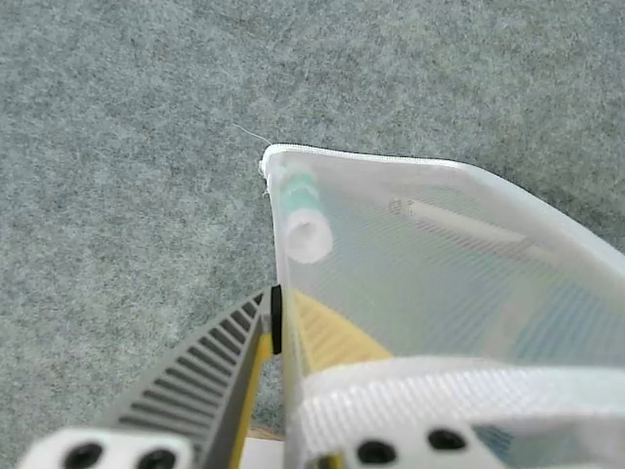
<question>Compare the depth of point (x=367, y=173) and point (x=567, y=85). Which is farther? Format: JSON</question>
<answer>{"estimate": "point (x=567, y=85)"}</answer>
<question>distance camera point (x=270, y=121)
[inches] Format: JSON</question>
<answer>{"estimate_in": 9.9}</answer>
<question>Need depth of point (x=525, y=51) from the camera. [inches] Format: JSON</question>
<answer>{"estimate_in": 10.4}</answer>
